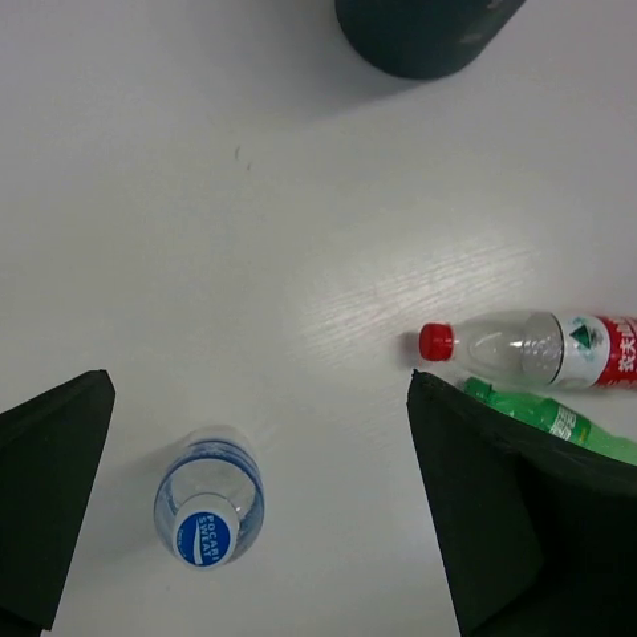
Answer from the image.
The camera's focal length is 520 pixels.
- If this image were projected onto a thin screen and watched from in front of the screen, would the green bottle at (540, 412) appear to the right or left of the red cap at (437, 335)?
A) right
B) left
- A) right
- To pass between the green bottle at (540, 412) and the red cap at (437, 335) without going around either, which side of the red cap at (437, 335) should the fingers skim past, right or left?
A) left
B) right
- B) right
